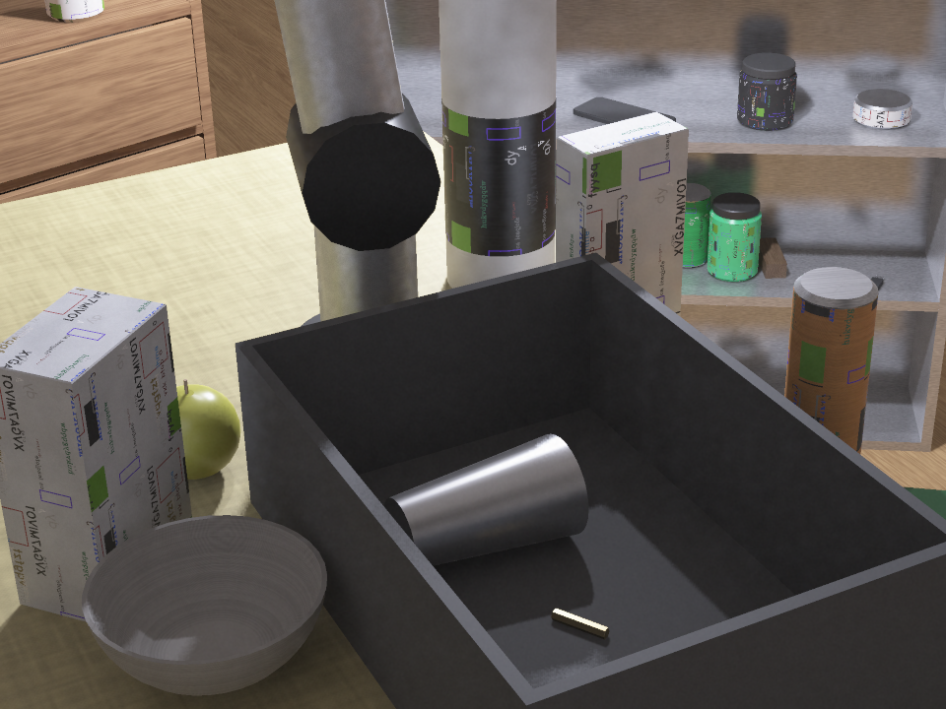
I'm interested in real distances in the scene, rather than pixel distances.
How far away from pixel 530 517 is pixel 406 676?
0.155 m

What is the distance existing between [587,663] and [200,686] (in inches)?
8.59

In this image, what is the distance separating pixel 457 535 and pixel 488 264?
373 millimetres

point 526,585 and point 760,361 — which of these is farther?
point 760,361

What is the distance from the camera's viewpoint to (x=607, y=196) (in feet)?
3.948

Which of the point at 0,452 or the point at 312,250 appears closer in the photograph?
the point at 0,452

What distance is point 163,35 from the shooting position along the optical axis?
85.70 inches

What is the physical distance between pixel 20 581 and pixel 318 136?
34.0 cm

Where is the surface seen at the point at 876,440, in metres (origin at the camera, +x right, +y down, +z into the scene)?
(0.645, 0.138, 2.765)

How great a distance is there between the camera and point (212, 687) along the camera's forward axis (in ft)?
3.068

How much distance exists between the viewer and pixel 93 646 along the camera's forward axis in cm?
101.0

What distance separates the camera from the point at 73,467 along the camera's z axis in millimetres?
970

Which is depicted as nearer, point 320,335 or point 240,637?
point 240,637

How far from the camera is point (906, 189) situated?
2731 millimetres

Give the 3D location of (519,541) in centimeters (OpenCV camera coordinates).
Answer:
(2.8, 11.3, 105.2)

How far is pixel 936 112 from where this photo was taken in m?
2.623

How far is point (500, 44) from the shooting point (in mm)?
1266
